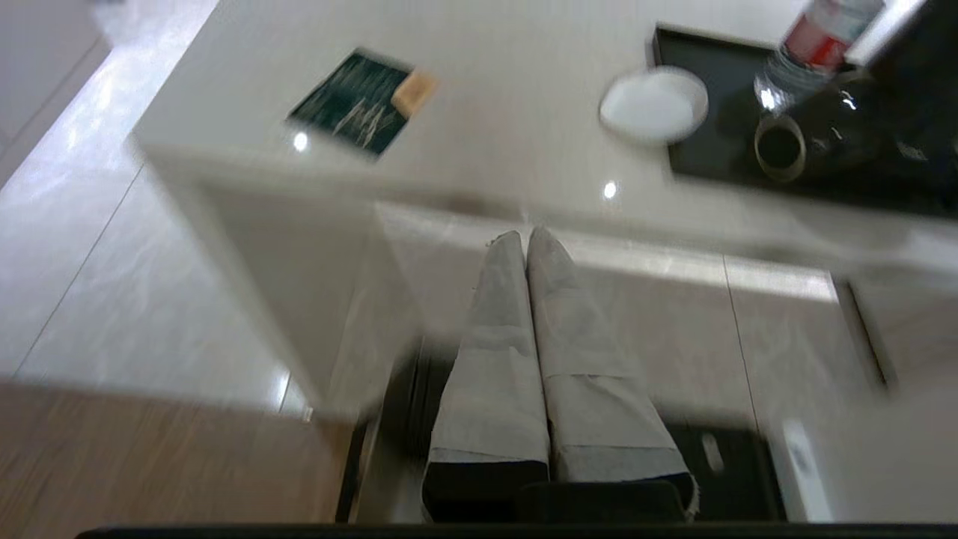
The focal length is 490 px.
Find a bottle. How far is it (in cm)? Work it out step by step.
Pixel: (803, 64)
Opposite edges: (791, 30), (839, 66)
Size in pixels = sqrt((839 - 791)^2 + (66 - 30)^2) = 60 px
Physical size ≈ 6.1 cm
Depth = focal length * physical size / size in pixels = 490 * 6.1 / 60 = 49.8 cm
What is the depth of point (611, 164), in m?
0.49
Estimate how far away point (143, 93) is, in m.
1.47
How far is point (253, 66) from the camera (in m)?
0.48
